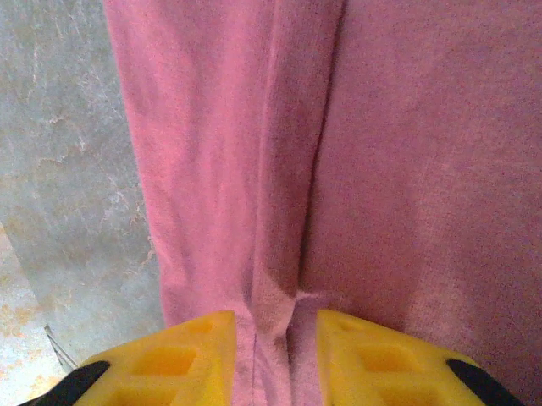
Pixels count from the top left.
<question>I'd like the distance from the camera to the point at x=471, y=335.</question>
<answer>0.067 m.</answer>
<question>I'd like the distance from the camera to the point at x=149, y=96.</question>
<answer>0.110 m.</answer>
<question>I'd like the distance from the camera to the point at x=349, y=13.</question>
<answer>0.062 m.</answer>
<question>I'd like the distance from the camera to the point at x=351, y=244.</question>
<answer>0.078 m.</answer>
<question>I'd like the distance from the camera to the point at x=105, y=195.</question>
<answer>0.176 m.</answer>
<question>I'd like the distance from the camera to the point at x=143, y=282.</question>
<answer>0.184 m.</answer>
